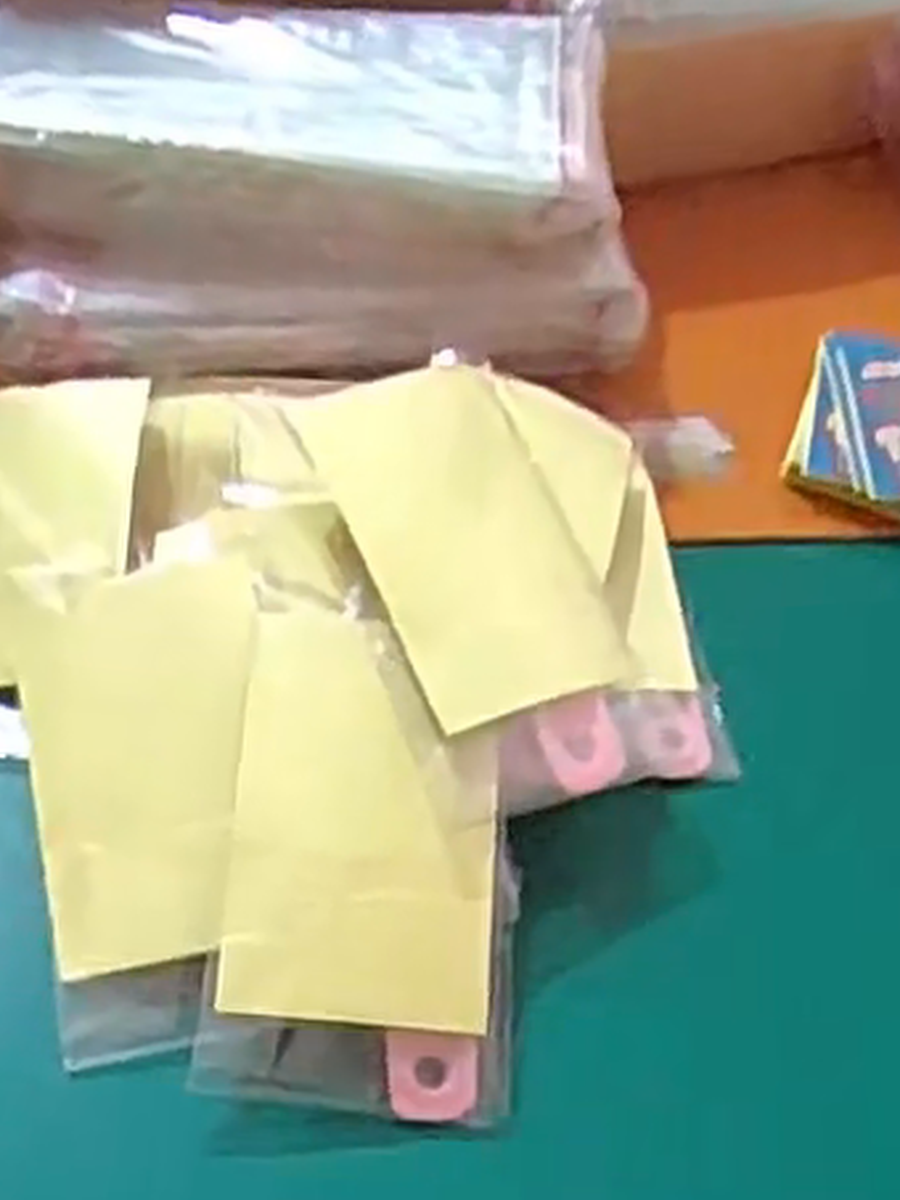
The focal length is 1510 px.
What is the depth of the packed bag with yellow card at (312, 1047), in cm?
34.3
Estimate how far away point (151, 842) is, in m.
0.35
